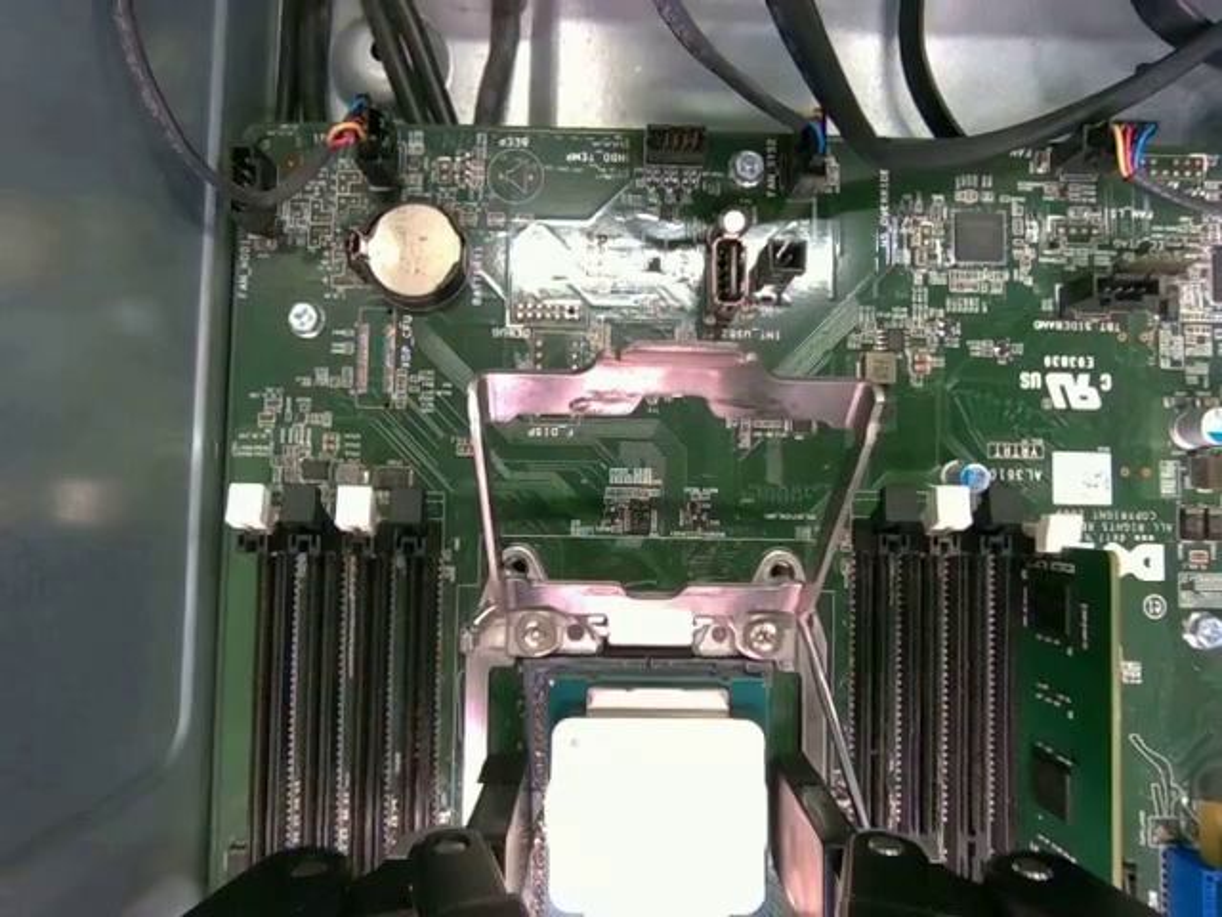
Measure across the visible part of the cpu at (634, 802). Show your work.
Real size ≈ 4.1 cm
Edges: (543, 802), (766, 802)
Size in pixels = 766 - 543 = 223 px
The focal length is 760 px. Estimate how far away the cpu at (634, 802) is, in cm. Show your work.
Depth = focal length · real size / size in pixels = 760 · 4.1 / 223 = 14.0 cm
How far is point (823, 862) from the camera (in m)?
0.111
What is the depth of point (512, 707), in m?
0.158
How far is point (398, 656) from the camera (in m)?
0.157
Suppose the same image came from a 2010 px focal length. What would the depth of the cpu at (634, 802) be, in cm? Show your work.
Depth = focal length · real size / size in pixels = 2010 · 4.1 / 223 = 37.0 cm
